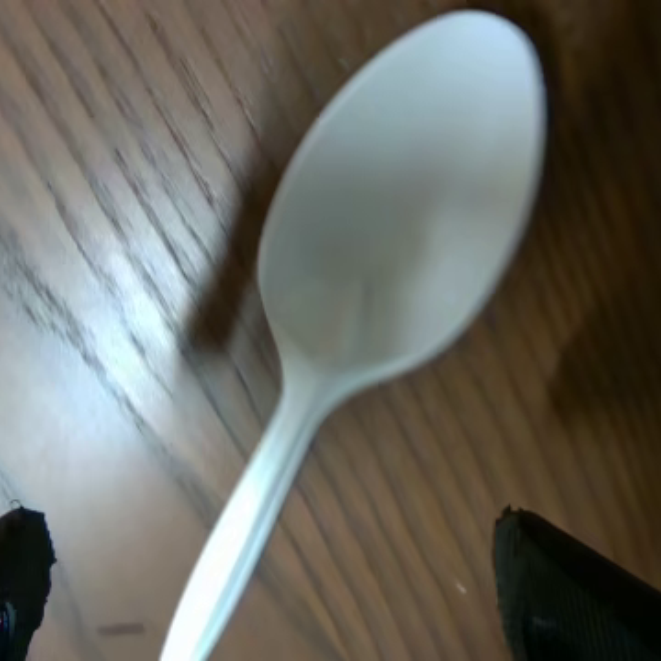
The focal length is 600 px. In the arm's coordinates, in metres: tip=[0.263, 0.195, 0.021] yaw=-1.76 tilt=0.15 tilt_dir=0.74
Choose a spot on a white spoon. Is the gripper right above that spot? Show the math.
White spoon: pixel (410, 184)
Going straight down, the gripper lands at: (278, 440)
Gap right in the picture: about 0.021 m
Gap up in the picture: about 0.053 m
Picture right, in the arm's axes = (cos(yaw), sin(yaw)) = (cos(-1.76), sin(-1.76)) = (-0.188, -0.982)
Picture up, in the arm's axes = (-sin(yaw), cos(yaw)) = (0.982, -0.188)
Move = gap right * picture right + gap up * picture up = 0.021 * (-0.188, -0.982) + 0.053 * (0.982, -0.188) = (0.048, -0.031) m
New position = tip + move = (0.263, 0.195) + (0.048, -0.031) = (0.311, 0.164) m
Length of the move = sqrt(0.048^2 + (-0.031)^2) = 0.057 m
Lined up (within 0.02 m)? 0.057 >= 0.02, so no
